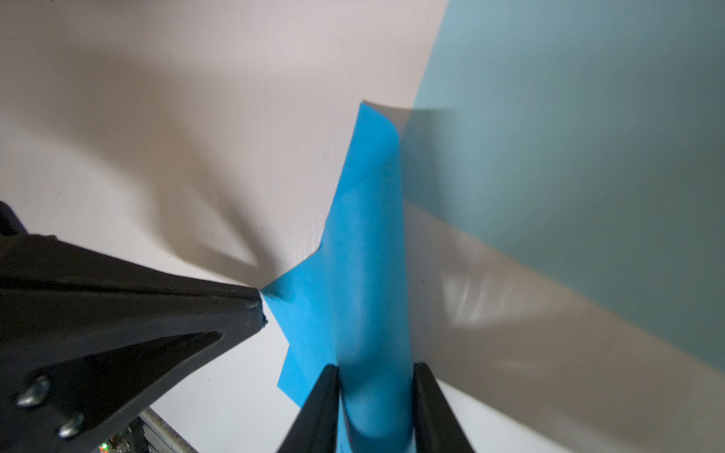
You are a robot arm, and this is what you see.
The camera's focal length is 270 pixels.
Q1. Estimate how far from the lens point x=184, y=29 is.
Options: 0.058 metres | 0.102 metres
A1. 0.102 metres

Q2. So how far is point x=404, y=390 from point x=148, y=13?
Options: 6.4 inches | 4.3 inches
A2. 6.4 inches

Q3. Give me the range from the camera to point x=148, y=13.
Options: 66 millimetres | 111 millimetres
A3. 111 millimetres

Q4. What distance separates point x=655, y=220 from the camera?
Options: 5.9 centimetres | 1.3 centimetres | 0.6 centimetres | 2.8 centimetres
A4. 5.9 centimetres

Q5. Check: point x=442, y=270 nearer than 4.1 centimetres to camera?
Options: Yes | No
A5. No

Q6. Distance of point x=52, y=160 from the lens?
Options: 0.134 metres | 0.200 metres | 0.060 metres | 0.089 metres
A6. 0.200 metres

